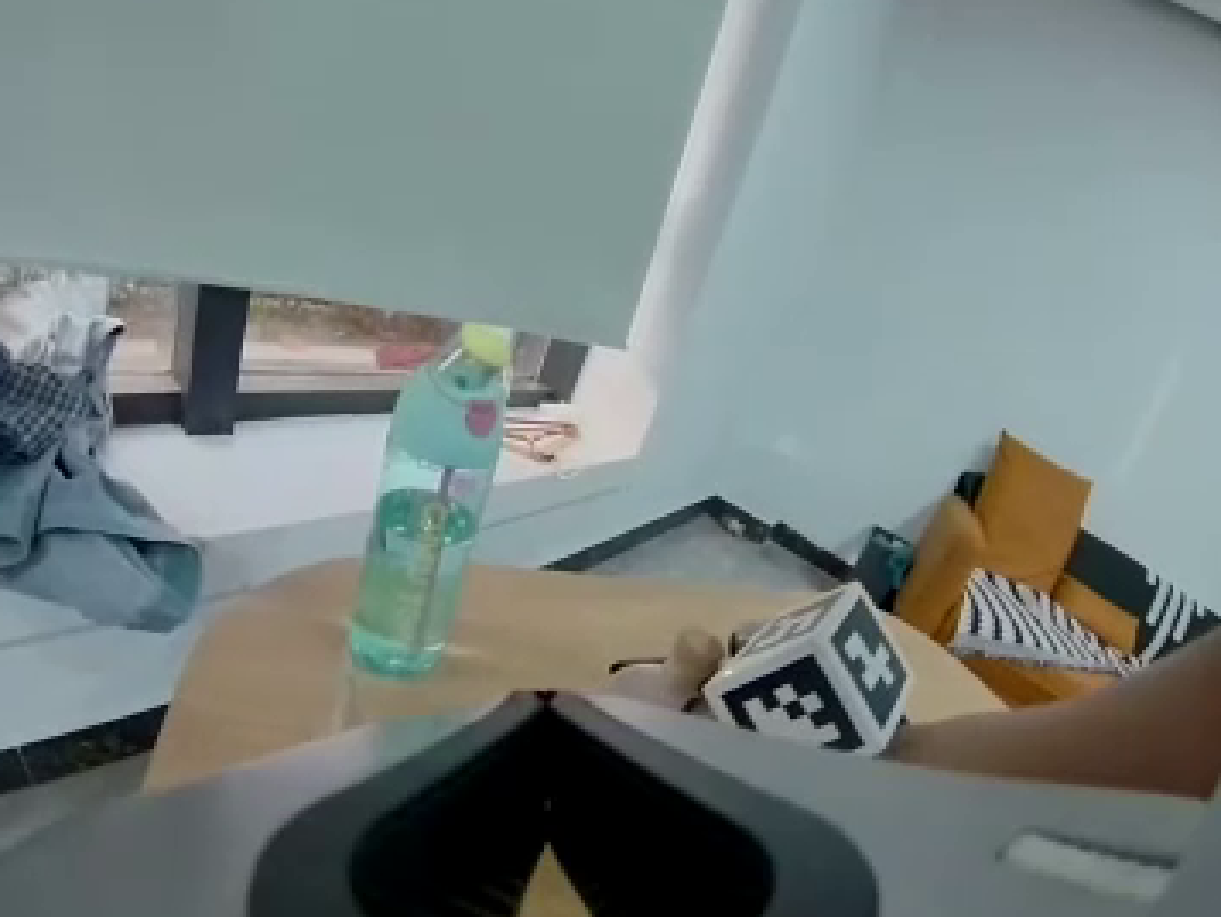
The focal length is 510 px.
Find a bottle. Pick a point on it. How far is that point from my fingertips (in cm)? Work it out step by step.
Where the fingertips would meet: at (579, 674), depth ~ 11.0 cm
Bottle: at (449, 419), depth ~ 31.4 cm
Ahead = object depth - fingertip depth = 31.4 - 11.0 = 20.4 cm
Right of the fingertips ~ -6.6 cm
Down from the fingertips ~ -6.5 cm
Straight-line distance = sqrt(ahead**2 + right**2 + down**2) = sqrt(20.4**2 + (-6.6)**2 + (-6.5)**2) = 22.4 cm
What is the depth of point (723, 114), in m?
1.10
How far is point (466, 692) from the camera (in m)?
0.39
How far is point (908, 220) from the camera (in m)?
1.69
